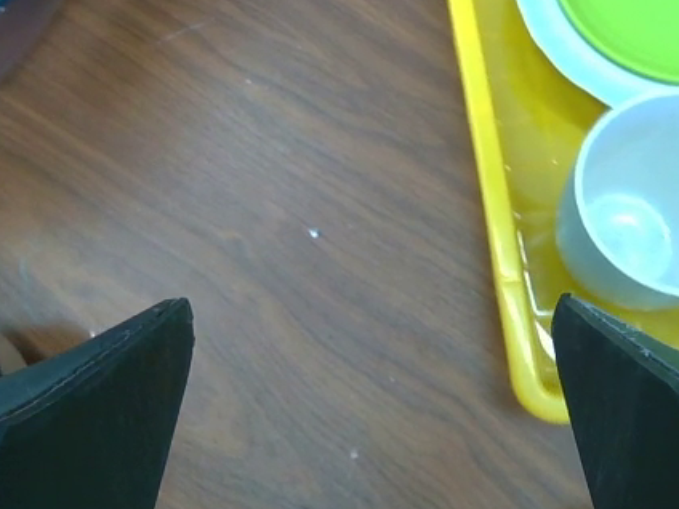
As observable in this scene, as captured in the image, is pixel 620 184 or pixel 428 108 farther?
pixel 428 108

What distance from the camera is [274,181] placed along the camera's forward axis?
37.0cm

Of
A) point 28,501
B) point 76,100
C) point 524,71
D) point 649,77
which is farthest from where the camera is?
point 76,100

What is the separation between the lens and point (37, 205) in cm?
39.4

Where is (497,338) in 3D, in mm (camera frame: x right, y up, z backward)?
(84, -44, -331)

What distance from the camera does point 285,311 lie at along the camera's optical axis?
0.354 meters

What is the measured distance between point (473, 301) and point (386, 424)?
0.080 m

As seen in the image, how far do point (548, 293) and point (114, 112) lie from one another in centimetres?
28.2

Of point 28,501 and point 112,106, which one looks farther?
point 112,106

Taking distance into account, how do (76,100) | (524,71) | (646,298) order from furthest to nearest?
(76,100)
(524,71)
(646,298)

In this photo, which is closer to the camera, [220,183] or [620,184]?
[620,184]

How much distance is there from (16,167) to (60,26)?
0.321ft

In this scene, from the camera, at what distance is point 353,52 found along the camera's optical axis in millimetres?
377

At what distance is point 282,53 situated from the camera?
0.385 meters

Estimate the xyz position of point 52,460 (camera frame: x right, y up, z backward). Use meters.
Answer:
(-0.039, -0.028, -0.089)

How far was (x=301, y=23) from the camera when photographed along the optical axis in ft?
1.268

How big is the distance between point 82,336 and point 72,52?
18.4cm

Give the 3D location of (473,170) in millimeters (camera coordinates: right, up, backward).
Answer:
(75, 47, -350)

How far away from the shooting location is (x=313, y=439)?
1.110 ft

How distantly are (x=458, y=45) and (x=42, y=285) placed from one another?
0.276 metres

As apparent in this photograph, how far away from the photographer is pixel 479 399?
327mm

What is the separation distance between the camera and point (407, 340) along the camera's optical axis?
33.9 centimetres

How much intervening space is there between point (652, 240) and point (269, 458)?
231mm
